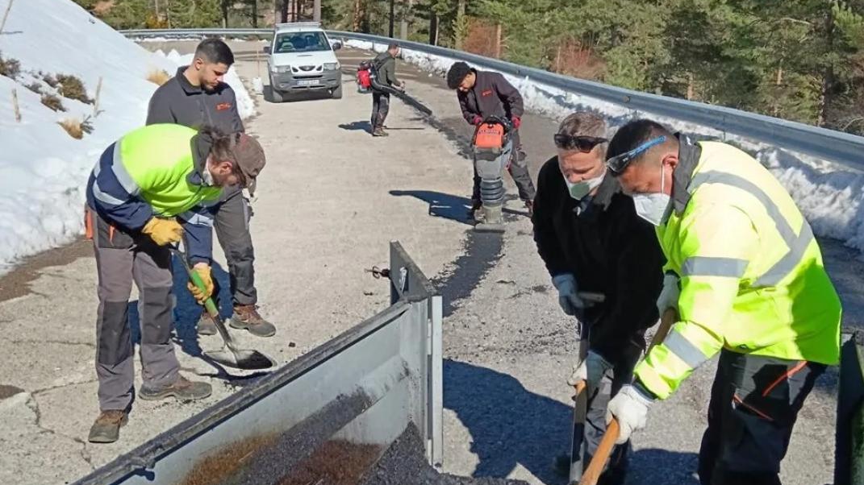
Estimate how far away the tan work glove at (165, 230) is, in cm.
452.0
